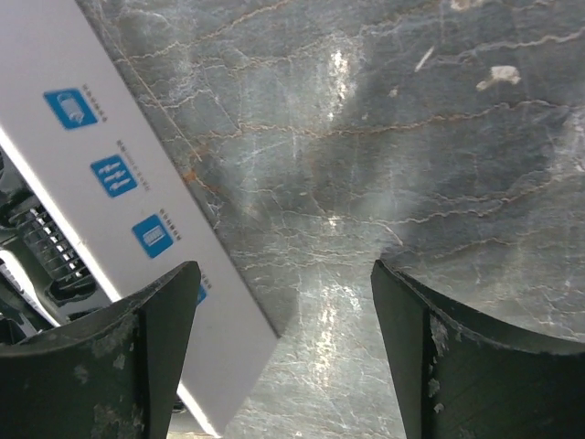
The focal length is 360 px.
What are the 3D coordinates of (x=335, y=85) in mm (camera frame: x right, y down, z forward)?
(16, -48, 126)

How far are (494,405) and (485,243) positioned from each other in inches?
3.03

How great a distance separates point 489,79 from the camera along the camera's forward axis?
0.347 ft

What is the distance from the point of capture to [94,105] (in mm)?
147

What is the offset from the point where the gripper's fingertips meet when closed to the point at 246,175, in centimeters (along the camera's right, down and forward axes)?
(-1.8, -4.1, 1.0)

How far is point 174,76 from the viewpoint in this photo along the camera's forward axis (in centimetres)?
15.2

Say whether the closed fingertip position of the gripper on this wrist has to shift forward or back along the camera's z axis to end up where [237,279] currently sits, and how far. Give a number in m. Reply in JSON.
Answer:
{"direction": "forward", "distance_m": 0.038}

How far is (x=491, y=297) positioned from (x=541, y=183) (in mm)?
48

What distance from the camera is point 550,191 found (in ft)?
0.367

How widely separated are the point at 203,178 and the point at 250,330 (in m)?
0.081

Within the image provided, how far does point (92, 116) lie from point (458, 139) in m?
0.140

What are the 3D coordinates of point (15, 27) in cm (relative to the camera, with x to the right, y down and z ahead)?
(-10.1, -7.1, 13.0)

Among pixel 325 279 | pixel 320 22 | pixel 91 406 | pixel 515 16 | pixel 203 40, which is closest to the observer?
pixel 91 406

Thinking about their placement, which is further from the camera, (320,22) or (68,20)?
(68,20)

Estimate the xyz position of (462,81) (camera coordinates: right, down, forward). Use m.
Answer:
(0.053, -0.043, 0.109)

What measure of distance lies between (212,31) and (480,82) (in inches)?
3.81

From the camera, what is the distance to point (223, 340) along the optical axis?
0.556ft

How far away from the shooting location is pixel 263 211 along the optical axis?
16.4 centimetres

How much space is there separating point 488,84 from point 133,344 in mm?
123

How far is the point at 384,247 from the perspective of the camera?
5.76 inches

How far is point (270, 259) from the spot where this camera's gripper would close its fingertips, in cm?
2.8

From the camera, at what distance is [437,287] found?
0.473 feet

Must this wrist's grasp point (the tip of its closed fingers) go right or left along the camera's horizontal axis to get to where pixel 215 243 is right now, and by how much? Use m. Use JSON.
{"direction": "left", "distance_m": 0.036}

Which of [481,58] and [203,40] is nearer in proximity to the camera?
[481,58]

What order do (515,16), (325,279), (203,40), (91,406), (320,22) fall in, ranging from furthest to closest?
1. (325,279)
2. (203,40)
3. (320,22)
4. (515,16)
5. (91,406)

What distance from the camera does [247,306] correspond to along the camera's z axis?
0.188 m

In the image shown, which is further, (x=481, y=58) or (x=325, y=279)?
(x=325, y=279)
